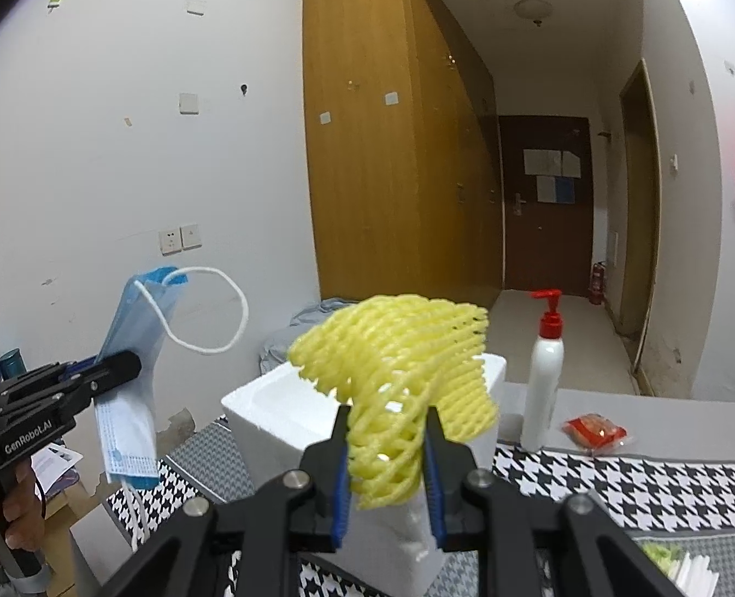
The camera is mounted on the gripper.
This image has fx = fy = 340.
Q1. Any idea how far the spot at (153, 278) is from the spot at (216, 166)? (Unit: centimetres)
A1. Looks like 122.2cm.

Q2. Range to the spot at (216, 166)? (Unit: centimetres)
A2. Roughly 115.3cm.

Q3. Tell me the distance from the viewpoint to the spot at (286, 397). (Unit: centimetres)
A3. The depth is 27.9cm.

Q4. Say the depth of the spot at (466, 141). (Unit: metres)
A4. Depth: 2.055m.

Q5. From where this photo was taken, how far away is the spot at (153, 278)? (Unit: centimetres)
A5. Its depth is about 15.3cm.

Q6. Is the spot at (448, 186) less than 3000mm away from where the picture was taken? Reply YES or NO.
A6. YES

